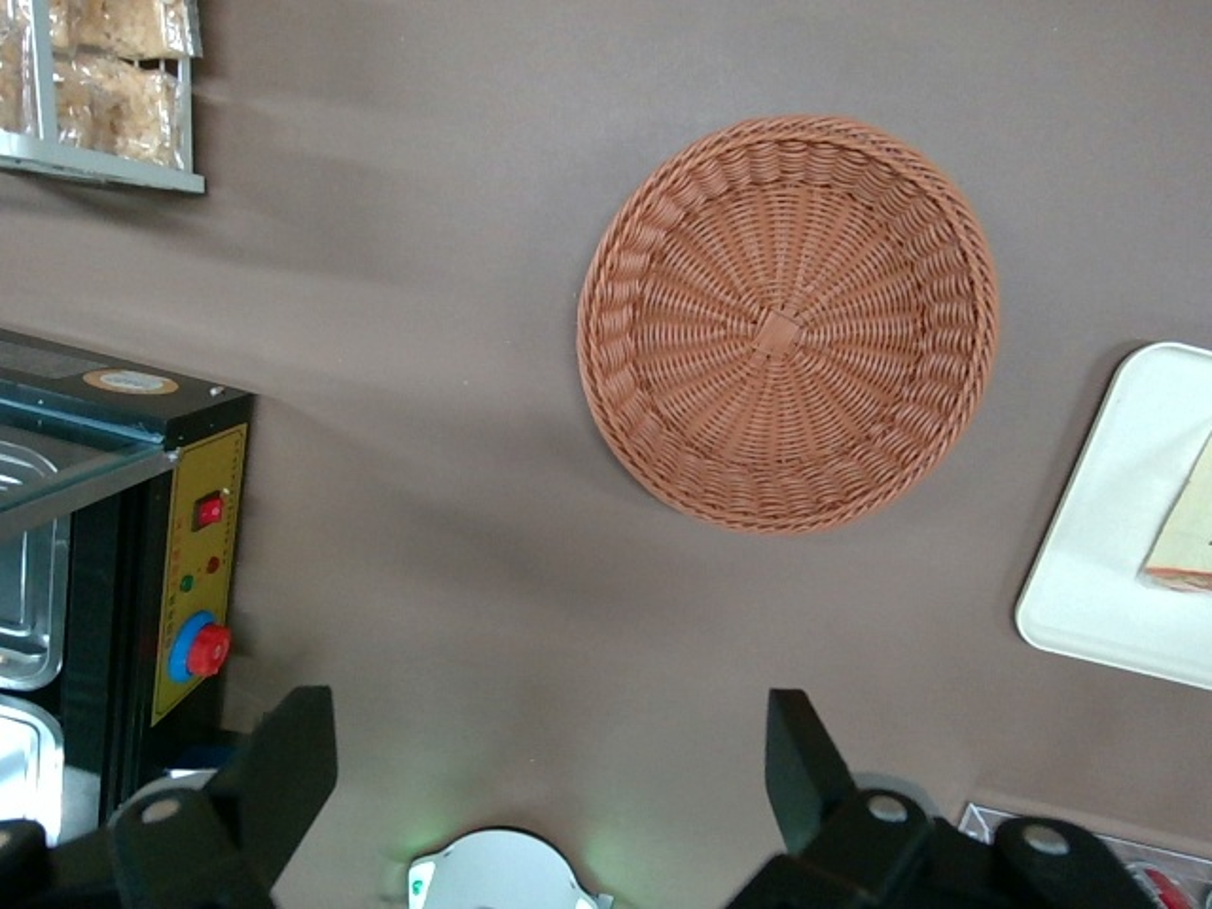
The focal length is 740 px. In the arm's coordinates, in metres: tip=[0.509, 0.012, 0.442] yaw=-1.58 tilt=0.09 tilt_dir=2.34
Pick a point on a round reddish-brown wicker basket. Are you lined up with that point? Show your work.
Round reddish-brown wicker basket: pixel (786, 322)
Spot straight below the gripper: (625, 412)
Error right in the image: about 0.120 m
Error up in the image: about 0.064 m
Image right, in the arm's axes = (cos(yaw), sin(yaw)) = (cos(-1.58), sin(-1.58)) = (-0.009, -1.000)
Image up, in the arm's axes = (-sin(yaw), cos(yaw)) = (1.000, -0.009)
Move = error right * image right + error up * image up = 0.120 * (-0.009, -1.000) + 0.064 * (1.000, -0.009) = (0.063, -0.121) m
Goal = tip + move = (0.509, 0.012) + (0.063, -0.121) = (0.572, -0.109) m
Distance to move = sqrt(0.063^2 + (-0.121)^2) = 0.136 m
Lined up (within 0.02 m)? 0.136 >= 0.02, so no
